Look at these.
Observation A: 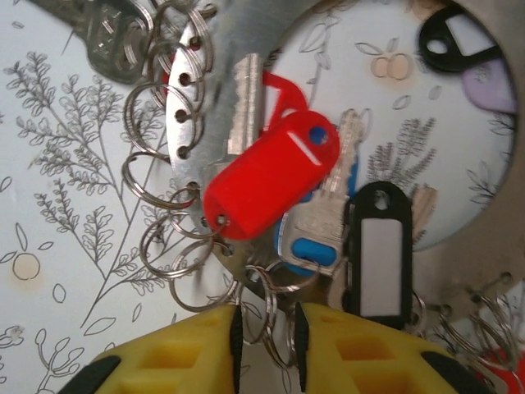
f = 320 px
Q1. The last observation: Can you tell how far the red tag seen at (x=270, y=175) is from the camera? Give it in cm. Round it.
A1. 10

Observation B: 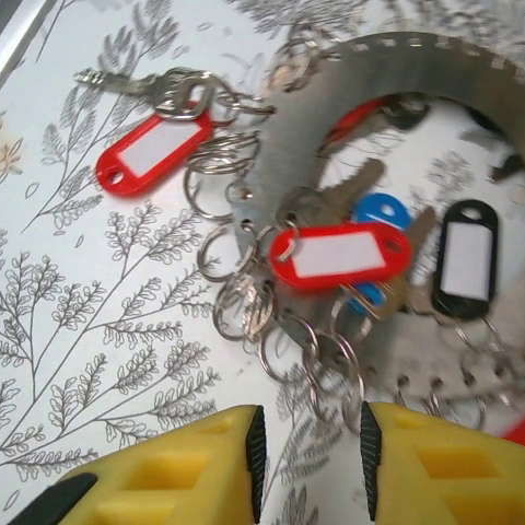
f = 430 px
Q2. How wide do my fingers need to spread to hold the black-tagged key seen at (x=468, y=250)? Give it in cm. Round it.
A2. 2

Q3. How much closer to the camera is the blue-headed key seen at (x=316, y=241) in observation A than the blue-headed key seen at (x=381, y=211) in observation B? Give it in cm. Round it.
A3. 6

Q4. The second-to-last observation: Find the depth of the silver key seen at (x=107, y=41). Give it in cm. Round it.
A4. 10

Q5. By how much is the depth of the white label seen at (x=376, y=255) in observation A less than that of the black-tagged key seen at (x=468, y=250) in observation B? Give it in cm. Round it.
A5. 6

